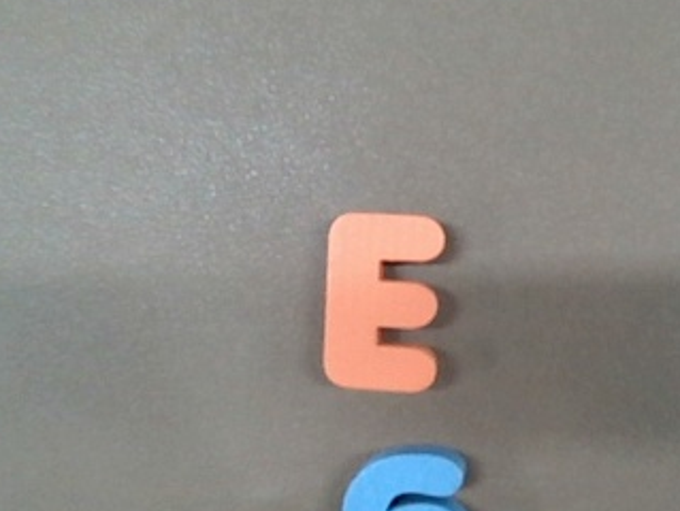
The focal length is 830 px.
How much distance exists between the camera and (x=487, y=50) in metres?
0.15

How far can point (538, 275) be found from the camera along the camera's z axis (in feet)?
0.49

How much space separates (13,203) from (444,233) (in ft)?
0.28

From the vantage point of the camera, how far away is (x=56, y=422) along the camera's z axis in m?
0.17

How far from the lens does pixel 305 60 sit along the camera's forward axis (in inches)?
6.19

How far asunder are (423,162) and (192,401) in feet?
0.21

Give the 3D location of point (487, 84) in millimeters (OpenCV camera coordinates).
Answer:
(27, -32, 151)

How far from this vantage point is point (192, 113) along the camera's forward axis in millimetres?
161

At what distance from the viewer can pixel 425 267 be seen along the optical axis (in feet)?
0.50

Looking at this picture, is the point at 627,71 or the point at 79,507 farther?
the point at 79,507

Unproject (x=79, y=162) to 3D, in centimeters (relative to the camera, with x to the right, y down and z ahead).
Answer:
(-5.0, -1.8, 16.6)

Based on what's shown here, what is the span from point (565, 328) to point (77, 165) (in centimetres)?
9.8

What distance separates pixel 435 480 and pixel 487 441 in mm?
13

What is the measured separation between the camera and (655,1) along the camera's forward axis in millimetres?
145

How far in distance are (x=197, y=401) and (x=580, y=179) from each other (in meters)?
0.08

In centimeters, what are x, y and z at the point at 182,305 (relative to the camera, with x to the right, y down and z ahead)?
(-3.0, 1.0, 16.2)

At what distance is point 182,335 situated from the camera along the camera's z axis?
0.16 metres

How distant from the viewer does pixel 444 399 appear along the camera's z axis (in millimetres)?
153

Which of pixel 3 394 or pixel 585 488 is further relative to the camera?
pixel 3 394
